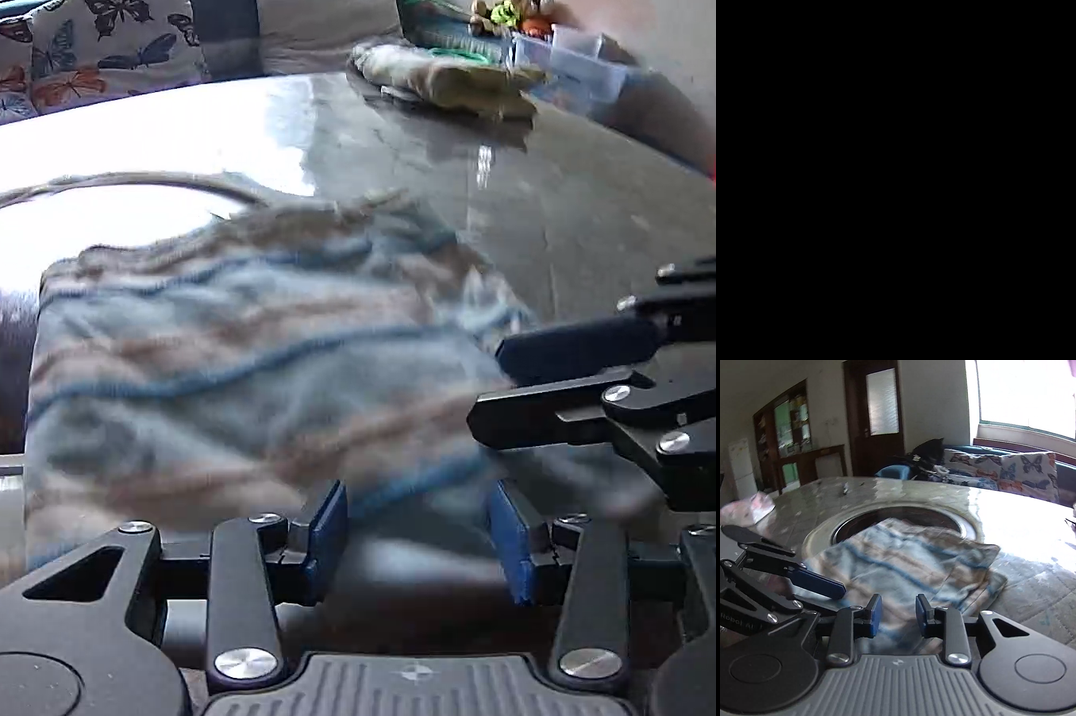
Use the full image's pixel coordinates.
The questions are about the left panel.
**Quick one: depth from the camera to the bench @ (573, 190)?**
43.9 cm

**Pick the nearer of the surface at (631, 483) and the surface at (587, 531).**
the surface at (587, 531)

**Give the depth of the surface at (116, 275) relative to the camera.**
24.4 cm

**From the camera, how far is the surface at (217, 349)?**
21.3 cm

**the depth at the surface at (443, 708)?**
5.4 cm

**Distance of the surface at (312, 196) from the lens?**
37.1 cm

